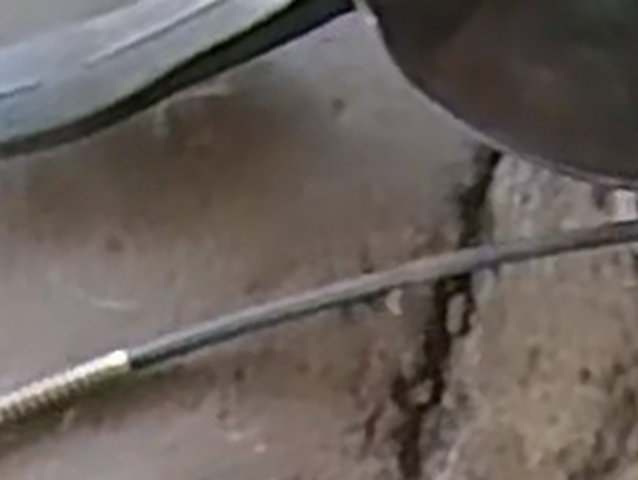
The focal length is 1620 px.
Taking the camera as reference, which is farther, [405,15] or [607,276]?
[607,276]

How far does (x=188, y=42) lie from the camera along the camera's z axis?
627 millimetres

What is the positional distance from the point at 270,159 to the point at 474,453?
0.145 meters

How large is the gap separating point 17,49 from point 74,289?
0.317 feet

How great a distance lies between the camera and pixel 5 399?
600 mm

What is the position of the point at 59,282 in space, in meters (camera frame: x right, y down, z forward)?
(-0.102, 0.017, 0.639)

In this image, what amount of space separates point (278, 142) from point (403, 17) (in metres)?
0.110

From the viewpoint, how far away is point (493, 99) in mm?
600

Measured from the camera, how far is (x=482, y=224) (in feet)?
2.164

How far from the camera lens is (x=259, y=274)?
0.644m

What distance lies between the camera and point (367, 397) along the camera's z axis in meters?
0.623

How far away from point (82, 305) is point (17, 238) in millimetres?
39

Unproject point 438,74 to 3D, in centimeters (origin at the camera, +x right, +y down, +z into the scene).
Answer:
(4.4, -6.0, 58.9)

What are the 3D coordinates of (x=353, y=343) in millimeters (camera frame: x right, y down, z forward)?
(13, 40, 629)

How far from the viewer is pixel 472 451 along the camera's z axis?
61.7 centimetres

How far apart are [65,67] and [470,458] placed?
21.6cm

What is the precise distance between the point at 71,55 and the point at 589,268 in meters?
0.221

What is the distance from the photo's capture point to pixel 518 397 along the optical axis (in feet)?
2.055

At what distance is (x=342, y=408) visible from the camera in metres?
0.620
